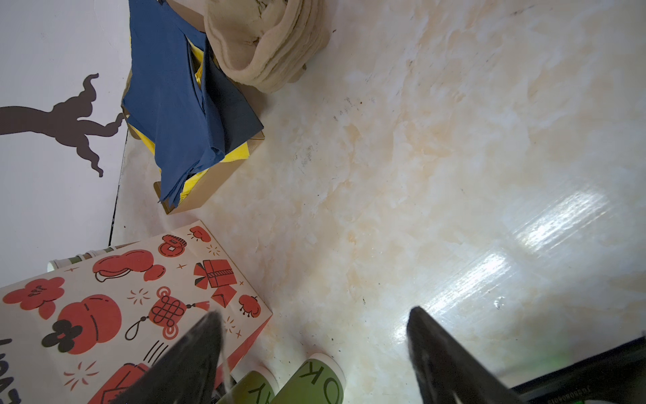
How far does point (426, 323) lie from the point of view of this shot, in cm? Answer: Approximately 8.1 cm.
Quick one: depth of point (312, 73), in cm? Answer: Approximately 26.0 cm.
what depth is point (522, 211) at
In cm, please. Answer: Approximately 18.5 cm.
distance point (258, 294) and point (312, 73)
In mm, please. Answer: Approximately 319 mm.
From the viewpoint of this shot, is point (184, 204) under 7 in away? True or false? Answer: False.
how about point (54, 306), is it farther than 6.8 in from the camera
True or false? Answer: True.
